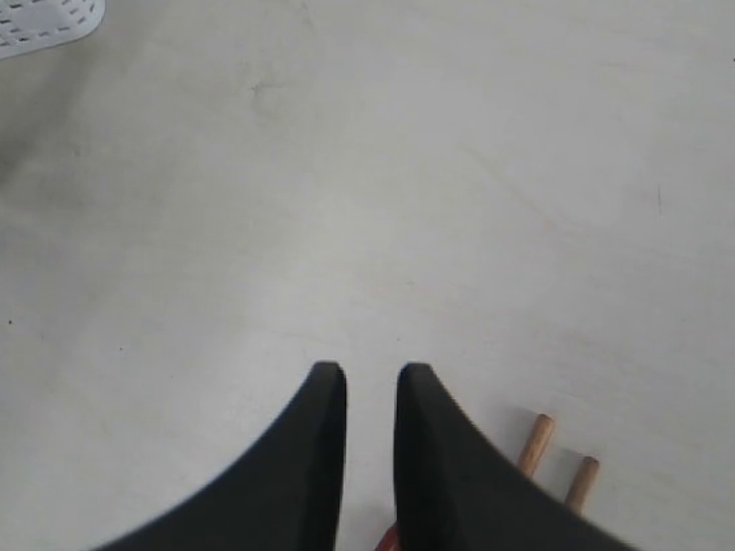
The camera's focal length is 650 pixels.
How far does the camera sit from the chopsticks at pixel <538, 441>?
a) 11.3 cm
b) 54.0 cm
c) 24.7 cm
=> c
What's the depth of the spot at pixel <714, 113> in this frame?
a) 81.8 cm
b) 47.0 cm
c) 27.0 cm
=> c
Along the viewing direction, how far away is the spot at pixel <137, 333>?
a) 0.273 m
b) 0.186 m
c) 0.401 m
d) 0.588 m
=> a
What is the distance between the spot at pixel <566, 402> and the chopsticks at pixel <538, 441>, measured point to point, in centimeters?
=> 1.9 cm
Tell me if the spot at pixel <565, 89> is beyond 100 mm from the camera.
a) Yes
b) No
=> a
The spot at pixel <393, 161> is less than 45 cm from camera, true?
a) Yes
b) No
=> a
